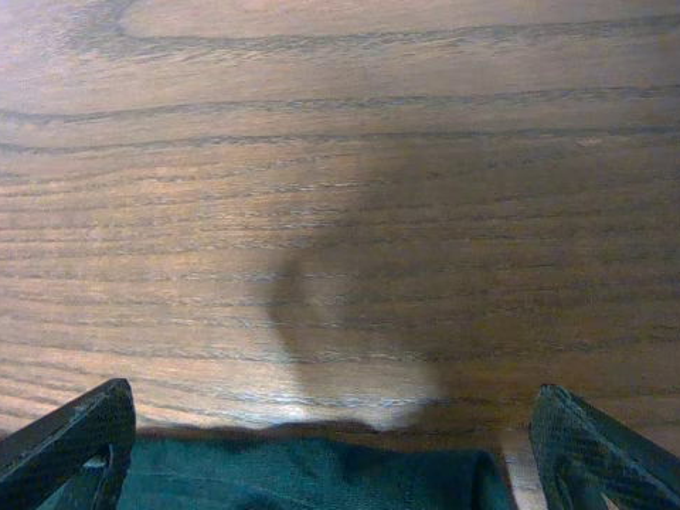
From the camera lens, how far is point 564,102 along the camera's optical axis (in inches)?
4.57

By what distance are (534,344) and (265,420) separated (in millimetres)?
76

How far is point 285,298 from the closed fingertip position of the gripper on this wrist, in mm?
46

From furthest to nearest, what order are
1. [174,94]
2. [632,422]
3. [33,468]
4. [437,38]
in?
[174,94]
[437,38]
[632,422]
[33,468]

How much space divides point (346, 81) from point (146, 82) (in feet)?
0.238

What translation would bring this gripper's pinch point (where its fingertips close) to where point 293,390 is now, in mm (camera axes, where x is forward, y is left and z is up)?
(35, 11, -4)

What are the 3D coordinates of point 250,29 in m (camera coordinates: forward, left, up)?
(0.146, 0.029, 0.073)

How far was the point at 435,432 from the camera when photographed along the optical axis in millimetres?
117

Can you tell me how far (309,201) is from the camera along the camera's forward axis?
134 mm

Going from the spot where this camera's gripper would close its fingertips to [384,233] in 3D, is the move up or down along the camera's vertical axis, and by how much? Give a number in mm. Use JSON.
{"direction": "up", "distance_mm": 40}

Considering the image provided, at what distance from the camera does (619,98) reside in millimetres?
112

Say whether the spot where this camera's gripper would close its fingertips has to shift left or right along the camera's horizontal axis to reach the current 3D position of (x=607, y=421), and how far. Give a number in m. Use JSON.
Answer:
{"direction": "right", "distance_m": 0.047}

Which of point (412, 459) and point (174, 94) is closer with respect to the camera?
point (412, 459)

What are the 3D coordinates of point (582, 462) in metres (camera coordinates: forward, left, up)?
(0.078, -0.041, -0.035)

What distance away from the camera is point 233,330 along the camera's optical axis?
137mm

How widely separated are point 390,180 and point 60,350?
0.126 m

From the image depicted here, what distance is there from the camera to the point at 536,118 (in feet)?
0.386

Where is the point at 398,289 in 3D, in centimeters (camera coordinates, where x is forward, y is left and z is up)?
(12.4, -1.6, -0.9)

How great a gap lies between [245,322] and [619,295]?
0.322 feet

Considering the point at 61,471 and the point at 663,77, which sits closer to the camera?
the point at 61,471

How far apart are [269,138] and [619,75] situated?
0.094m

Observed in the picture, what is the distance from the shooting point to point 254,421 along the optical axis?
0.132 m

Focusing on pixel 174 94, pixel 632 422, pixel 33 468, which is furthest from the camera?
pixel 174 94

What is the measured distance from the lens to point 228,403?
0.443ft

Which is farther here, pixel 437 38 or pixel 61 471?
pixel 437 38

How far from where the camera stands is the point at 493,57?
122 mm
